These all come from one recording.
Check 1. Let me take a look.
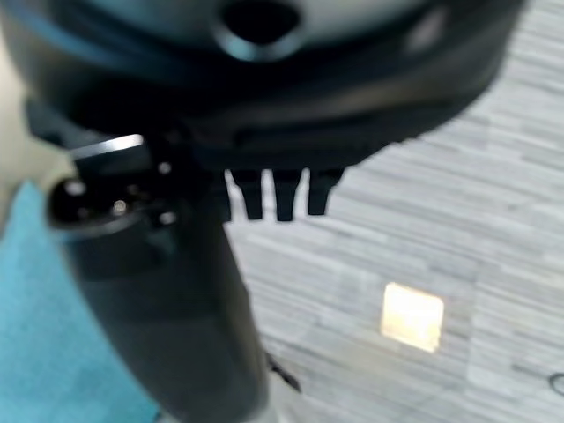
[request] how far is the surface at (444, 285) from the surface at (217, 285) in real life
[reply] 69.6 centimeters
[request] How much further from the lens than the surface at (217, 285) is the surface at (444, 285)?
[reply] 55.1 centimeters
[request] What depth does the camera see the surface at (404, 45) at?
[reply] 4.1 centimeters
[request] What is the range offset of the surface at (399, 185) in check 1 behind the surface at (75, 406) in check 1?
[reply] 30.8 centimeters
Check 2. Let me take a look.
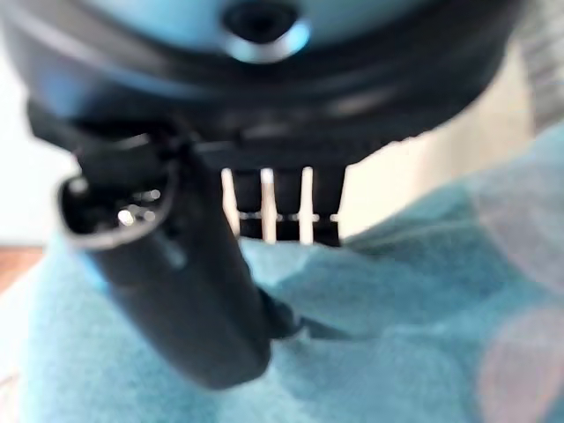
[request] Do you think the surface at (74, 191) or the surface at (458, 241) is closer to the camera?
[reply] the surface at (74, 191)
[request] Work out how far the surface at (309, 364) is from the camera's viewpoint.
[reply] 12.1 centimeters
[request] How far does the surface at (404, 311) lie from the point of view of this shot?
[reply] 12.3 centimeters
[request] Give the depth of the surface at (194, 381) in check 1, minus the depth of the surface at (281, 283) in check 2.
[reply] -4.2 centimeters
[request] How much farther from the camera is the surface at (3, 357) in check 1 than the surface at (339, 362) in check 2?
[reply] 24.5 centimeters
